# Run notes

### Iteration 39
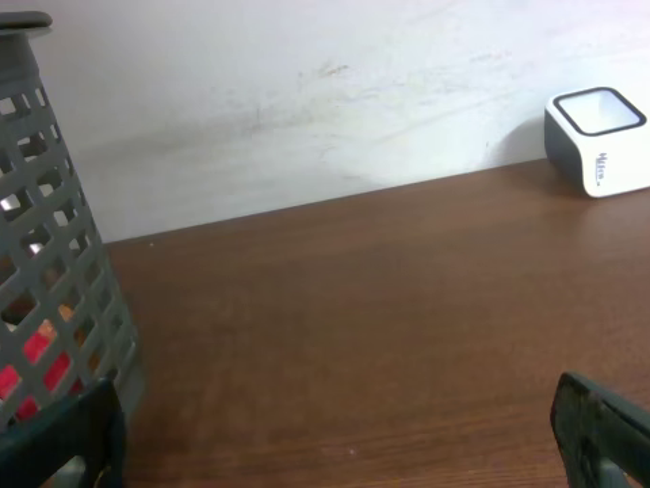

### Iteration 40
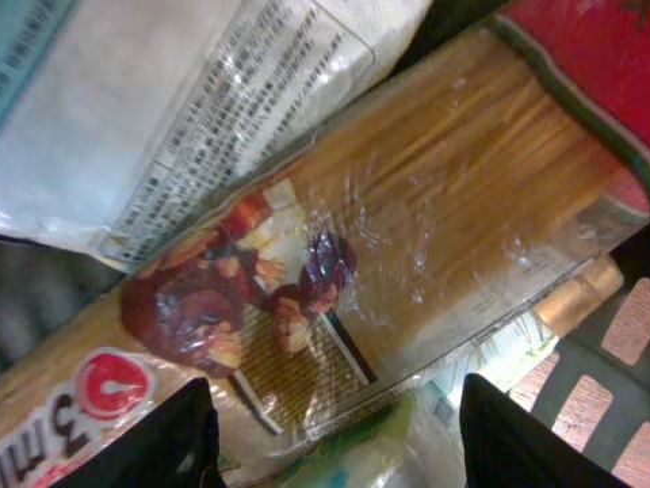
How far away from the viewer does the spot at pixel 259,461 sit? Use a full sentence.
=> The spot at pixel 259,461 has a depth from the camera of 4.4 inches.
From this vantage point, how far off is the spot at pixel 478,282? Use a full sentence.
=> The depth of the spot at pixel 478,282 is 4.1 inches.
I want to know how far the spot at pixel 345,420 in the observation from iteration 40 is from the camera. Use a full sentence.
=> The depth of the spot at pixel 345,420 in the observation from iteration 40 is 4.3 inches.
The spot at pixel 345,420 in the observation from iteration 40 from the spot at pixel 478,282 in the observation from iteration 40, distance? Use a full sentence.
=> The real-world distance between the spot at pixel 345,420 in the observation from iteration 40 and the spot at pixel 478,282 in the observation from iteration 40 is approximately 1.9 inches.
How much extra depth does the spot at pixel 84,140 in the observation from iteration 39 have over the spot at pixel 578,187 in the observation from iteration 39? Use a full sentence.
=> Taking the spot at pixel 578,187 in the observation from iteration 39 as the reference, the spot at pixel 84,140 in the observation from iteration 39 is farther away by 5.3 inches.
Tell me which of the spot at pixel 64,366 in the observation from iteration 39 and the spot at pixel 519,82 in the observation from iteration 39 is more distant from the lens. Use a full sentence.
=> In terms of distance to the camera, between the spot at pixel 64,366 in the observation from iteration 39 and the spot at pixel 519,82 in the observation from iteration 39 the larger belongs to the spot at pixel 519,82 in the observation from iteration 39.
